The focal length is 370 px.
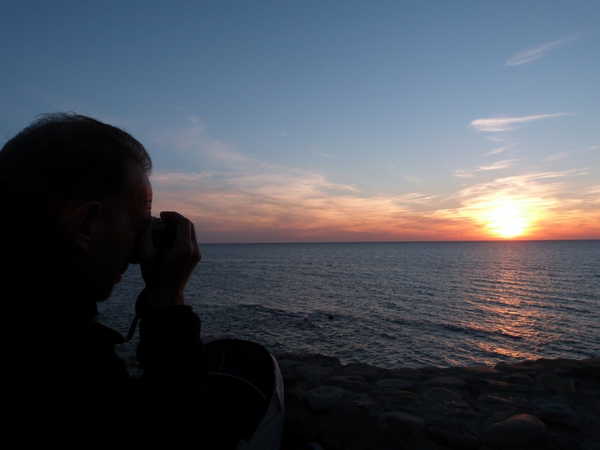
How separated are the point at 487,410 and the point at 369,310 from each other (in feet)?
65.8

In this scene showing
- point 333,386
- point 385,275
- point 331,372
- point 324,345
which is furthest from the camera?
point 385,275

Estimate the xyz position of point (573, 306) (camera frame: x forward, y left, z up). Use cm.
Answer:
(2481, -1856, -555)

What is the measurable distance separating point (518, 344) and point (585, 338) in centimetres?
340

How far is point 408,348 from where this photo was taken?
15320 mm

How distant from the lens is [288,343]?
51.5 ft

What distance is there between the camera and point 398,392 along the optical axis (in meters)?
4.61

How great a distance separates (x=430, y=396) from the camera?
4516 mm

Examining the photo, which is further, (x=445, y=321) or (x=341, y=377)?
(x=445, y=321)

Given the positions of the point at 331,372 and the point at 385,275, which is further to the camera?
the point at 385,275

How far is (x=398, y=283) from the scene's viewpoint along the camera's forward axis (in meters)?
38.0

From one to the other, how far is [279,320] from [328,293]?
1173 centimetres

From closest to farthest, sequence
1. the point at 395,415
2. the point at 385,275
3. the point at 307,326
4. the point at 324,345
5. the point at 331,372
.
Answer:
the point at 395,415, the point at 331,372, the point at 324,345, the point at 307,326, the point at 385,275

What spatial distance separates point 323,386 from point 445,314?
789 inches

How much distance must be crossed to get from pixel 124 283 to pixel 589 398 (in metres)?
42.9

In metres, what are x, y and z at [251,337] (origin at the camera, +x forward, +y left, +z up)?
(16.20, 2.14, -5.00)

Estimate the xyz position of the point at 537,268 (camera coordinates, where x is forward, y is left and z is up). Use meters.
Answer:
(56.88, -36.97, -6.70)

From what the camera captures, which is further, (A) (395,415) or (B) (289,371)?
(B) (289,371)

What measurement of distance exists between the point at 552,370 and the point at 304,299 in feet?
76.9

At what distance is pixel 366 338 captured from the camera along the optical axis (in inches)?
662

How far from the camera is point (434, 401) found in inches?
172

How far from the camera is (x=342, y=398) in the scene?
4.25 meters

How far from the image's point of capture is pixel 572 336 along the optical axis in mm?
17500
